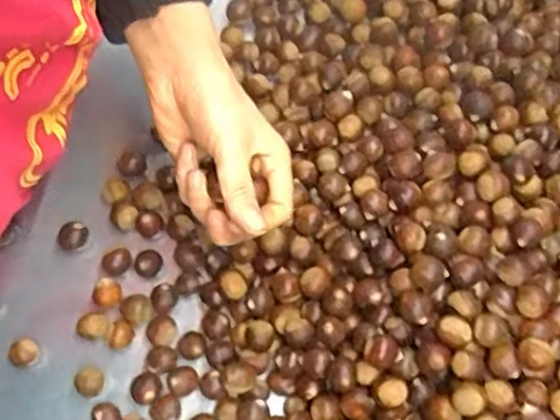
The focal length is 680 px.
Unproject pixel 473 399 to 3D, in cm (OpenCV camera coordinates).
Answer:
(12.4, 12.2, 43.7)

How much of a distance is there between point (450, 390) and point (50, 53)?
327mm

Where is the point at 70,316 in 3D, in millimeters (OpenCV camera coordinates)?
(-164, 84, 541)

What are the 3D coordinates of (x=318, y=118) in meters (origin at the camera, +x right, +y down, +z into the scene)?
(0.032, -0.076, 0.568)

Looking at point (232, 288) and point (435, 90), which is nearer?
point (232, 288)

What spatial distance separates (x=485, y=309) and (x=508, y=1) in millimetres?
268

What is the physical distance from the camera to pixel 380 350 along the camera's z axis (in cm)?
46.0

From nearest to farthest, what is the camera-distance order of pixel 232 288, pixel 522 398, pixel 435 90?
1. pixel 522 398
2. pixel 232 288
3. pixel 435 90

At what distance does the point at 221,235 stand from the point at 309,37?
22.7 cm

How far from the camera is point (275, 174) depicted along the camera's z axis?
0.47m

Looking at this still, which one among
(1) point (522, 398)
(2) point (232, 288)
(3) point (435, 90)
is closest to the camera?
(1) point (522, 398)

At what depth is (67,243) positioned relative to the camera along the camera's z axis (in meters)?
0.54

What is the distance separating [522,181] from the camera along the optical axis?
19.76 inches

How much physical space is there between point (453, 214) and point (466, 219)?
0.036 ft

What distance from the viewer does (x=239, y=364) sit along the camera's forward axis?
1.622 ft

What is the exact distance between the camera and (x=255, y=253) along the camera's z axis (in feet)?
1.78

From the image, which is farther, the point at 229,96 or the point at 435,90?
the point at 435,90

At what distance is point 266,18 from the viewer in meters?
0.61

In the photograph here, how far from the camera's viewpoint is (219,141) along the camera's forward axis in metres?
0.44

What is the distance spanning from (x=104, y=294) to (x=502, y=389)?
295 mm

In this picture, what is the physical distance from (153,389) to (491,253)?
0.26 m

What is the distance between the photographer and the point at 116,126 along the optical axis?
0.60 m

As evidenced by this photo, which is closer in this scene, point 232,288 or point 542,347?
point 542,347
